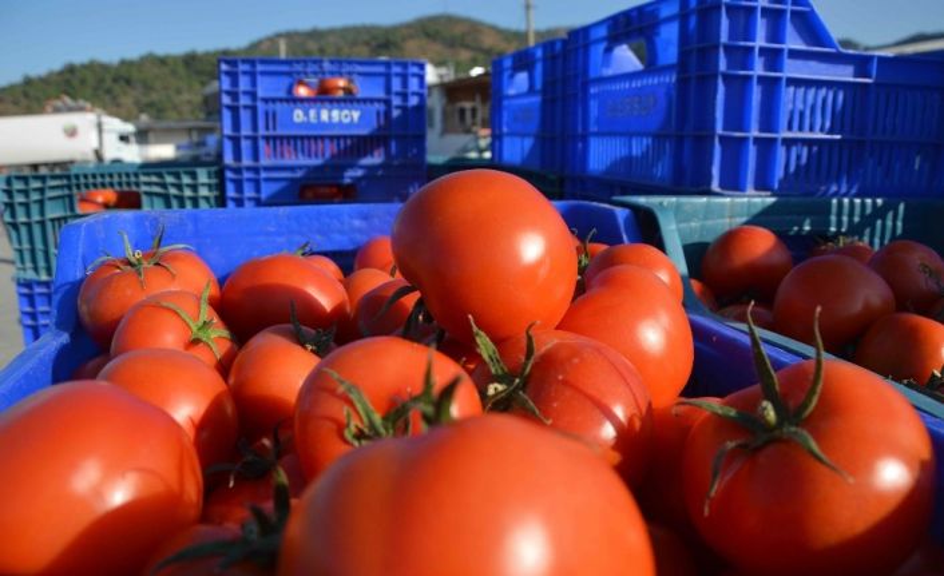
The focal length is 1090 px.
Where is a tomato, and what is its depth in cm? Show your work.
Pixel: (377, 385)
Edges: (294, 425), (449, 358)
Apparent span = sqrt((449 - 294)^2 + (425 - 358)^2) = 169 px
Actual span: about 7.0 cm
Depth = focal length * actual span / apparent span = 1090 * 7.0 / 169 = 45.1 cm
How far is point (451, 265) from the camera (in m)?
0.50
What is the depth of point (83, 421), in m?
0.44
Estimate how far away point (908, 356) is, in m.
0.63
